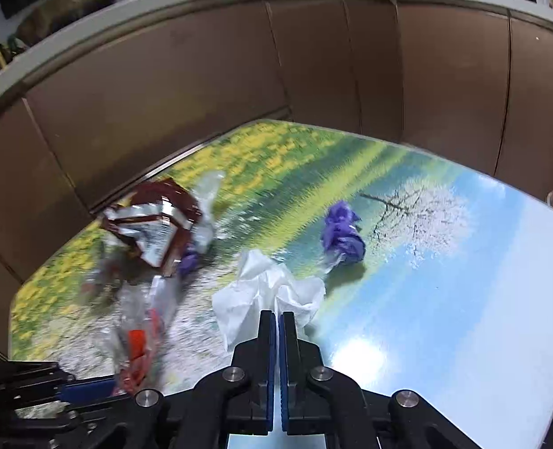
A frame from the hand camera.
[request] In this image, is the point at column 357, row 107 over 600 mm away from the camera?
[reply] yes
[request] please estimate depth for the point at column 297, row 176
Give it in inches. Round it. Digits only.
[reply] 13
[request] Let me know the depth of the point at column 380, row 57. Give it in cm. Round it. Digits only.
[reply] 81
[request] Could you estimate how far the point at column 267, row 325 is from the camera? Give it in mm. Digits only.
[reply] 107
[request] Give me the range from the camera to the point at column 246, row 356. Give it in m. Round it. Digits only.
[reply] 0.09
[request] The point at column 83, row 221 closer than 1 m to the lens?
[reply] yes
